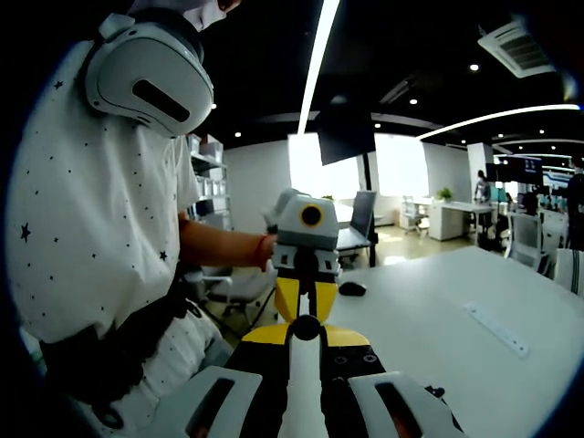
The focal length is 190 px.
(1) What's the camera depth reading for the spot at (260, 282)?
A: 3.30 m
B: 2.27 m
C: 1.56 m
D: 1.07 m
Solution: C
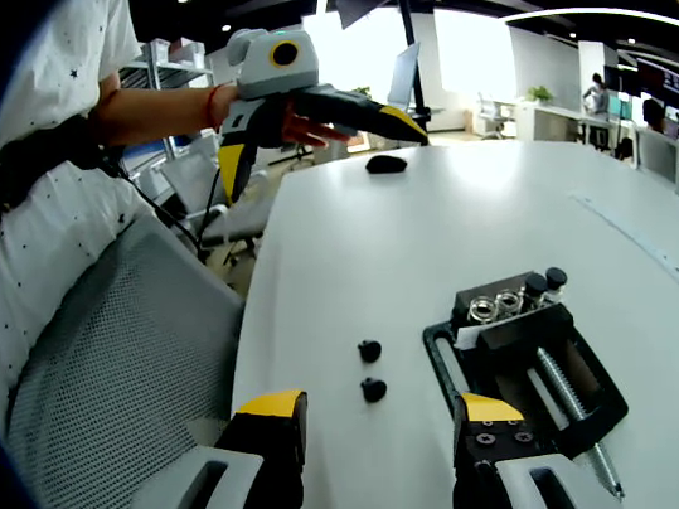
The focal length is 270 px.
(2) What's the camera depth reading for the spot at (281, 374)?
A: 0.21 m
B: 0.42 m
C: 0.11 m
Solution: A
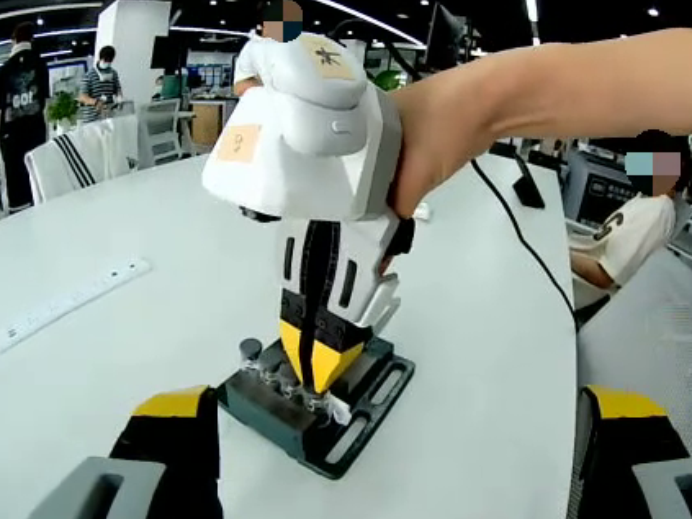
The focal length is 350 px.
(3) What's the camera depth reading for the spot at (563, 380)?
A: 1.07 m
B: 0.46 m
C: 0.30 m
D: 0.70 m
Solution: C
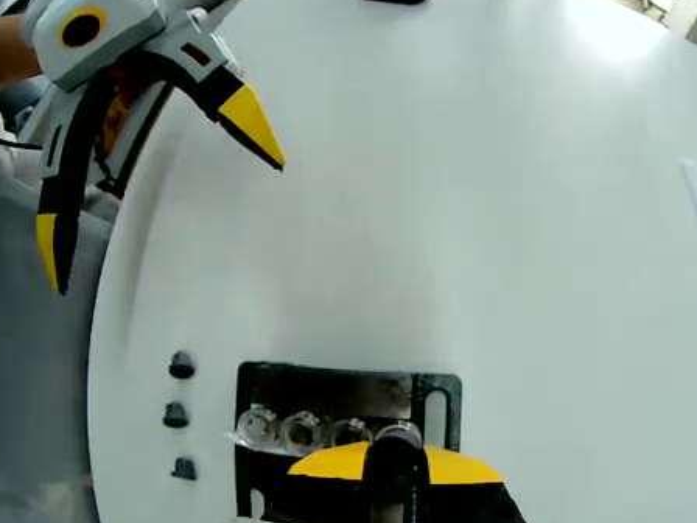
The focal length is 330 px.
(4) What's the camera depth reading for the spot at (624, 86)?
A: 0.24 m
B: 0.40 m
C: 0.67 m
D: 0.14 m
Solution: A
